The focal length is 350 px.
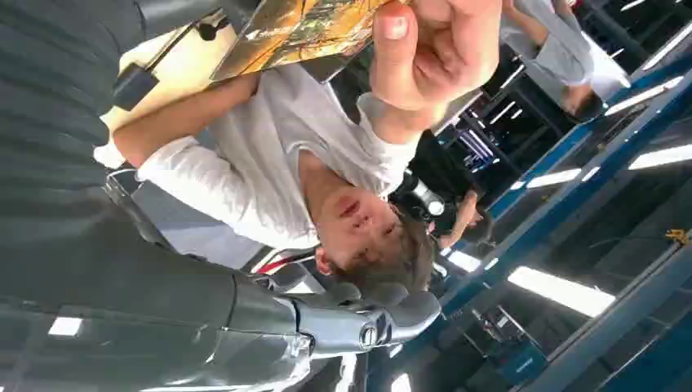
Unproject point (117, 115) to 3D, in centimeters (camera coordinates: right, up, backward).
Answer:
(-34.7, 12.7, -53.2)

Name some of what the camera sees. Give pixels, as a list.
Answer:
- card (301, 28)

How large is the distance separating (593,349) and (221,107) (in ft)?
7.851

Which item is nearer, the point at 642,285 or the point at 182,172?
the point at 182,172

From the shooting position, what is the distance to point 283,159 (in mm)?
655

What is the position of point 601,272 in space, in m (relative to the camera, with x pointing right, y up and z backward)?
(2.005, -0.578, -2.753)

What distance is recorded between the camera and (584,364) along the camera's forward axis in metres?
2.042

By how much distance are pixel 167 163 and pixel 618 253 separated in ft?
10.802

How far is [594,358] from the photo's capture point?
202.1 cm

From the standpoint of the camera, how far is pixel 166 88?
0.565 m

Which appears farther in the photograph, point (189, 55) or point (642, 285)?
point (642, 285)

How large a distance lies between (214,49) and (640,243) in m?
3.252

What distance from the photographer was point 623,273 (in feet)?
8.493

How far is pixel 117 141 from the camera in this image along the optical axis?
0.554m

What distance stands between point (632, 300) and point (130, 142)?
2443mm

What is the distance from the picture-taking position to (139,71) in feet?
1.604

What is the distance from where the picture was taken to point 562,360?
2085 mm
